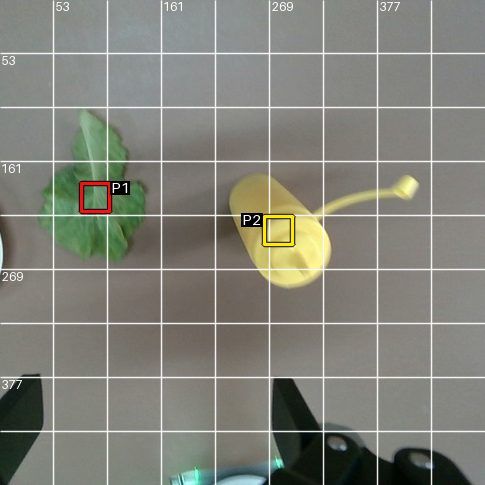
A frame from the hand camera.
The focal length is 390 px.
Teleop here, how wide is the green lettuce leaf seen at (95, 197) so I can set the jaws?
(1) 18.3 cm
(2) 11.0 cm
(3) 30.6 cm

(2)

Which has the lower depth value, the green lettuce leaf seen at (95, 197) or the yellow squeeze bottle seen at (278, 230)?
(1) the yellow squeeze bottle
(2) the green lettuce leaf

(1)

